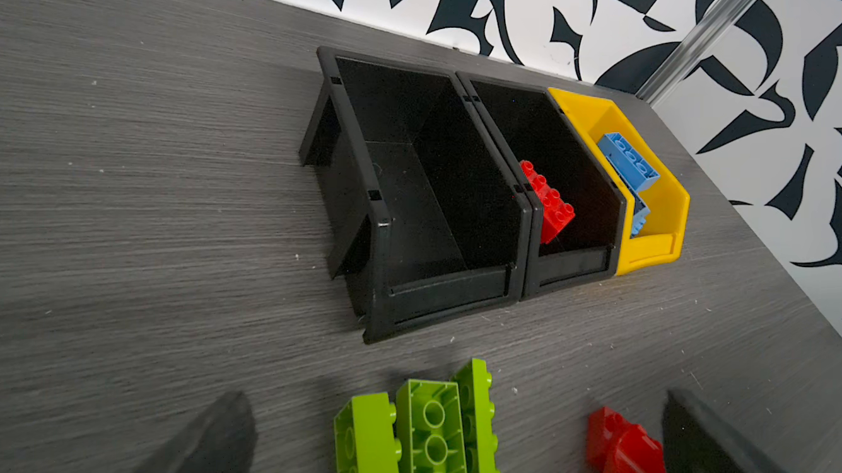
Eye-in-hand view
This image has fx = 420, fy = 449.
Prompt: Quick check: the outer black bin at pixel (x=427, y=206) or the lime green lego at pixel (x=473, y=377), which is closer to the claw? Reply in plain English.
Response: Go with the lime green lego.

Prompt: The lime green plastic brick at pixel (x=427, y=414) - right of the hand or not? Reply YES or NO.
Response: NO

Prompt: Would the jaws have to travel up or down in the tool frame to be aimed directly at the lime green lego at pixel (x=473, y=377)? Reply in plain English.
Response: It's down.

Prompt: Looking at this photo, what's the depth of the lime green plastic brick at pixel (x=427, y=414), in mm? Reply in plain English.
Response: Somewhere near 236 millimetres.

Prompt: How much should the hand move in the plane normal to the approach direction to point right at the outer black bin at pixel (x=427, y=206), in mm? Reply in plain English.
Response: Go 18 millimetres left and 95 millimetres down.

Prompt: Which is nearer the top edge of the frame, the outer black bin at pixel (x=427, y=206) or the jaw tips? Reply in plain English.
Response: The outer black bin at pixel (x=427, y=206) is nearer the top of the frame than the jaw tips.

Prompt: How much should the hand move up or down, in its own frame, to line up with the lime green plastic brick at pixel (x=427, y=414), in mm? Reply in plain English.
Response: Go 129 millimetres down.

